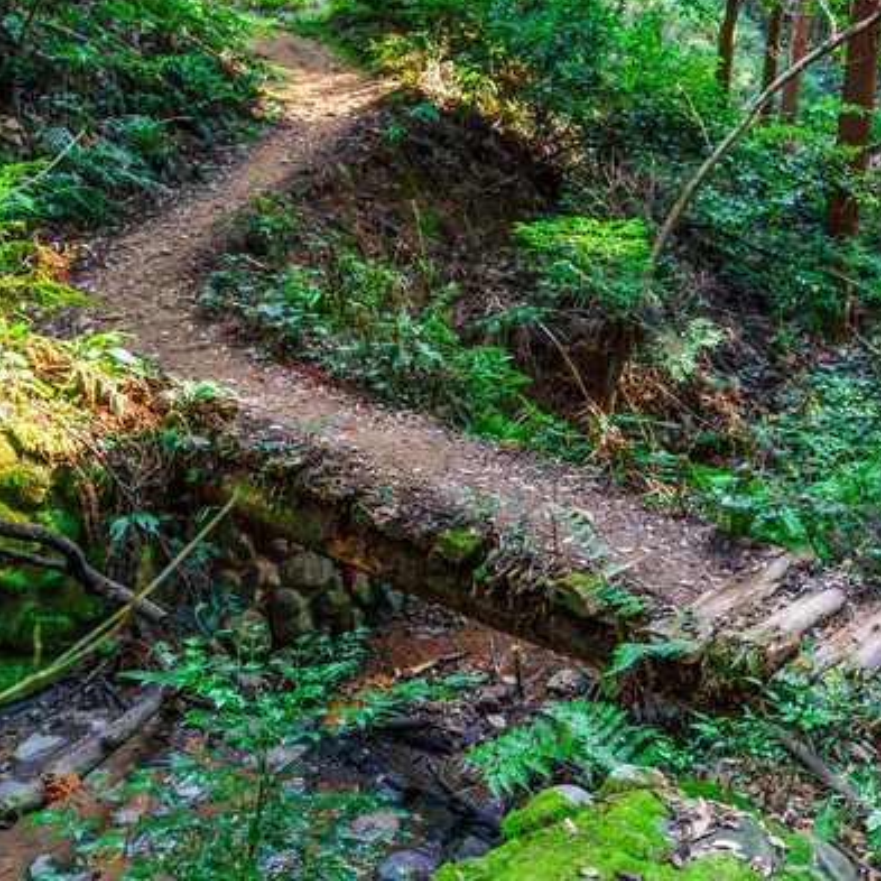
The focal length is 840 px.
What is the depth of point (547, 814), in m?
2.570
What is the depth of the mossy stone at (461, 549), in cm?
455.9
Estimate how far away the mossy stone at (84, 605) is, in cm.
532.8
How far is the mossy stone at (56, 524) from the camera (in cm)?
518.0
